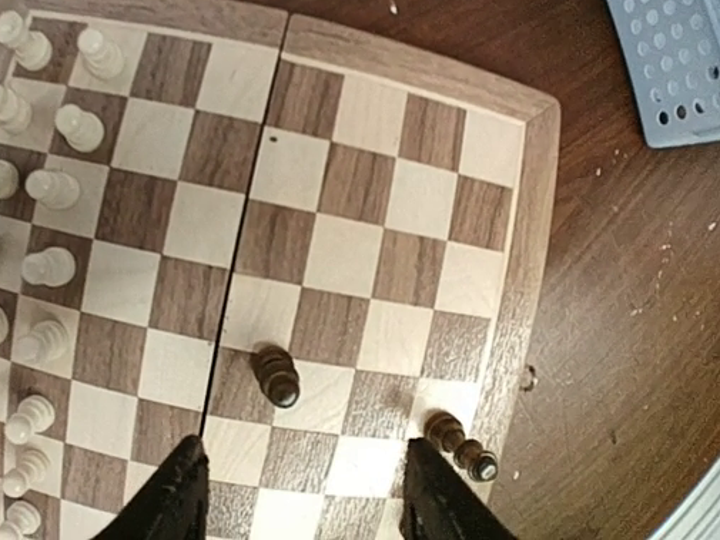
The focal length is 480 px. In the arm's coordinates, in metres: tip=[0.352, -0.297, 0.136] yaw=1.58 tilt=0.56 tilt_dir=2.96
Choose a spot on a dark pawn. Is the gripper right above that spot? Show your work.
Dark pawn: pixel (271, 362)
Going straight down, the gripper lands at: (285, 394)
Error right in the picture ≈ -0.004 m
Error up in the picture ≈ 0.006 m
Picture right, in the arm's axes = (cos(yaw), sin(yaw)) = (cos(1.58), sin(1.58)) = (-0.009, 1.000)
Picture up, in the arm's axes = (-sin(yaw), cos(yaw)) = (-1.000, -0.009)
Move = error right × picture right + error up × picture up = -0.004 × (-0.009, 1.000) + 0.006 × (-1.000, -0.009) = (-0.006, -0.004) m
Goal = tip + move = (0.352, -0.297) + (-0.006, -0.004) = (0.346, -0.301) m
Length of the move = √((-0.006)² + (-0.004)²) = 0.007 m
Lined up (within 0.02 m)? 0.007 < 0.02, so yes
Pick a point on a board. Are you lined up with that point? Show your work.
Board: pixel (320, 190)
Going straight down, the gripper lands at: (285, 394)
Error right in the picture ≈ 0.016 m
Error up in the picture ≈ 0.074 m
Picture right, in the arm's axes = (cos(yaw), sin(yaw)) = (cos(1.58), sin(1.58)) = (-0.009, 1.000)
Picture up, in the arm's axes = (-sin(yaw), cos(yaw)) = (-1.000, -0.009)
Move = error right × picture right + error up × picture up = 0.016 × (-0.009, 1.000) + 0.074 × (-1.000, -0.009) = (-0.074, 0.015) m
Goal = tip + move = (0.352, -0.297) + (-0.074, 0.015) = (0.278, -0.282) m
Length of the move = √((-0.074)² + 0.015²) = 0.076 m
Lined up (within 0.02 m)? 0.076 ≥ 0.02, so no
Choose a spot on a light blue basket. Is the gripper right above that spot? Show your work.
Light blue basket: pixel (680, 30)
Going straight down, the gripper lands at: (285, 394)
Error right in the picture ≈ 0.216 m
Error up in the picture ≈ 0.167 m
Picture right, in the arm's axes = (cos(yaw), sin(yaw)) = (cos(1.58), sin(1.58)) = (-0.009, 1.000)
Picture up, in the arm's axes = (-sin(yaw), cos(yaw)) = (-1.000, -0.009)
Move = error right × picture right + error up × picture up = 0.216 × (-0.009, 1.000) + 0.167 × (-1.000, -0.009) = (-0.169, 0.214) m
Goal = tip + move = (0.352, -0.297) + (-0.169, 0.214) = (0.183, -0.083) m
Length of the move = √((-0.169)² + 0.214²) = 0.273 m
Lined up (within 0.02 m)? 0.273 ≥ 0.02, so no
